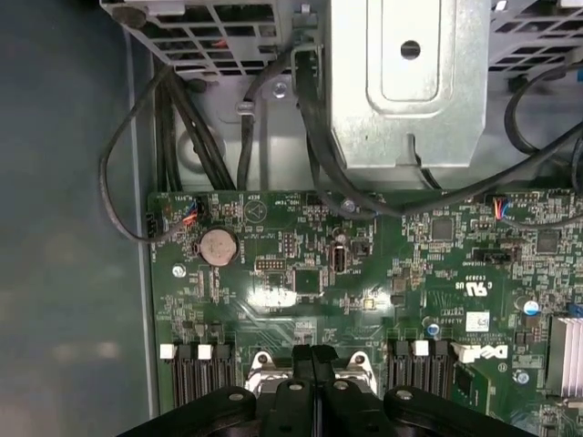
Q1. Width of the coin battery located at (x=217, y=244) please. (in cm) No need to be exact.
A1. That'd be about 2cm.

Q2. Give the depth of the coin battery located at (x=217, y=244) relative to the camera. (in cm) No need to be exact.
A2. Looks like 20cm.

